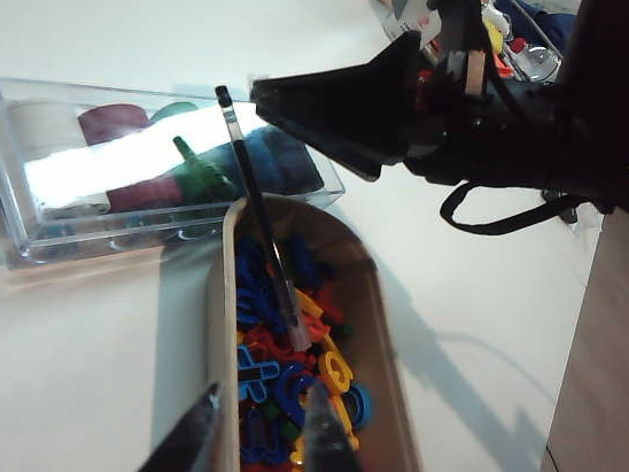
**Question:** Given the gripper's current pointing direction, how far ahead of the fingertips is the pen container at column 386, row 438? Roughly is fine.
**Answer:** Around 116 mm

**Question:** how much left or right till im lined up with the pen container at column 386, row 438
Roughly is fine.
**Answer:** Right: 46 mm

**Question:** For the pen container at column 386, row 438, give the up-or-down offset from the gripper's boresight in the wrist image. Roughly is fine.
**Answer:** Down: 166 mm

